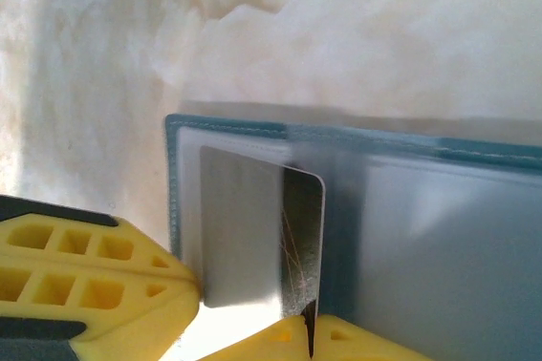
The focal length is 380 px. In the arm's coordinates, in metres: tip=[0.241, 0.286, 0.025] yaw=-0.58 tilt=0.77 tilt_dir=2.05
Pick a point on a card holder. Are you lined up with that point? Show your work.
Card holder: pixel (478, 277)
Where the gripper would land if lowered straight down: (331, 324)
Gap right in the picture ≈ 0.036 m
Gap up in the picture ≈ 0.020 m
Picture right, in the arm's axes = (cos(yaw), sin(yaw)) = (cos(-0.58), sin(-0.58)) = (0.836, -0.548)
Picture up, in the arm's axes = (-sin(yaw), cos(yaw)) = (0.548, 0.836)
Move = gap right × picture right + gap up × picture up = 0.036 × (0.836, -0.548) + 0.020 × (0.548, 0.836) = (0.041, -0.003) m
Goal = tip + move = (0.241, 0.286) + (0.041, -0.003) = (0.282, 0.283) m
Length of the move = √(0.041² + (-0.003)²) = 0.041 m
Lined up (within 0.02 m)? 0.041 ≥ 0.02, so no
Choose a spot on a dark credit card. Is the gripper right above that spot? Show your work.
Dark credit card: pixel (304, 239)
Where the gripper would land if lowered straight down: (331, 324)
Gap right in the picture ≈ -0.006 m
Gap up in the picture ≈ 0.024 m
Picture right, in the arm's axes = (cos(yaw), sin(yaw)) = (cos(-0.58), sin(-0.58)) = (0.836, -0.548)
Picture up, in the arm's axes = (-sin(yaw), cos(yaw)) = (0.548, 0.836)
Move = gap right × picture right + gap up × picture up = -0.006 × (0.836, -0.548) + 0.024 × (0.548, 0.836) = (0.008, 0.023) m
Goal = tip + move = (0.241, 0.286) + (0.008, 0.023) = (0.249, 0.309) m
Length of the move = √(0.008² + 0.023²) = 0.024 m
Lined up (within 0.02 m)? 0.024 ≥ 0.02, so no
